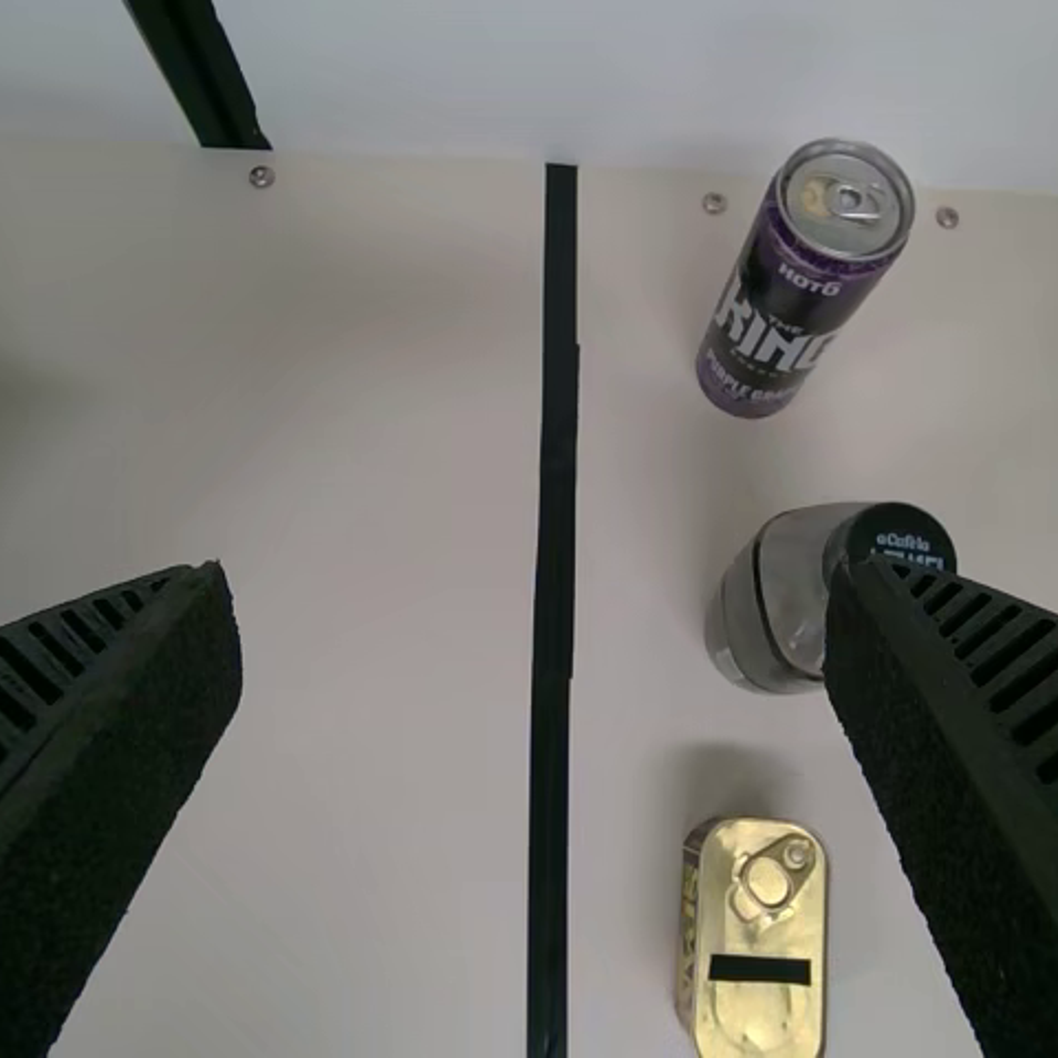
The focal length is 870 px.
depth to the can located at (829, 230): 32.5 centimeters
grip width for the can located at (829, 230): 5.1 centimeters
